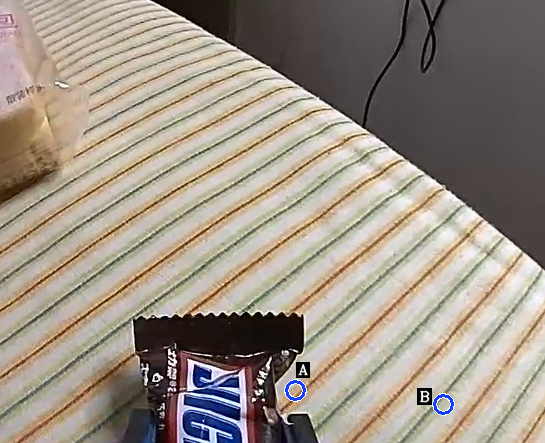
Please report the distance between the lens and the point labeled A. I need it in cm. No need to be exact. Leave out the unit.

13

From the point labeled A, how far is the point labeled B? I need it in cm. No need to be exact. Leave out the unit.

4

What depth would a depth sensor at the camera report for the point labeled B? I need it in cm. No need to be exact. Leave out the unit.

13

